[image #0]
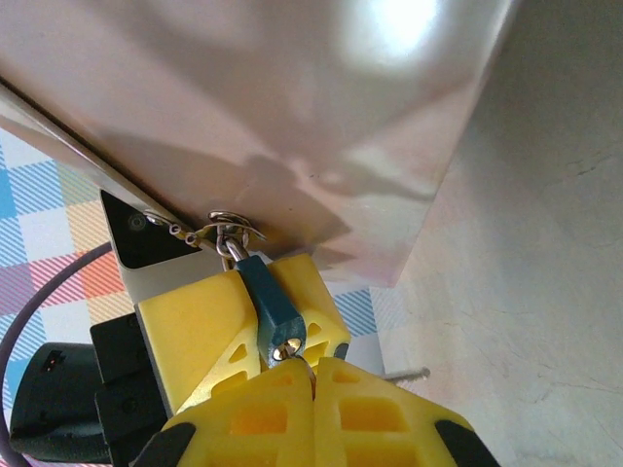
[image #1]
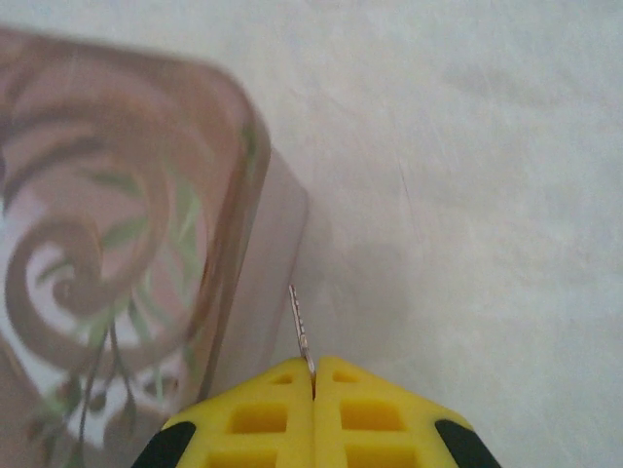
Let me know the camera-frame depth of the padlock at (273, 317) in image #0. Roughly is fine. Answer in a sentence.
It's 9 cm away.
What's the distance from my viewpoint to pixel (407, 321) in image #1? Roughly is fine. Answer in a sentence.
The depth is 14 cm.
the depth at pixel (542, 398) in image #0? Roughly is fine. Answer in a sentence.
I'd say 19 cm.
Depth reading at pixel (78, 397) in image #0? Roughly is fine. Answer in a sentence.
It's roughly 20 cm from the lens.
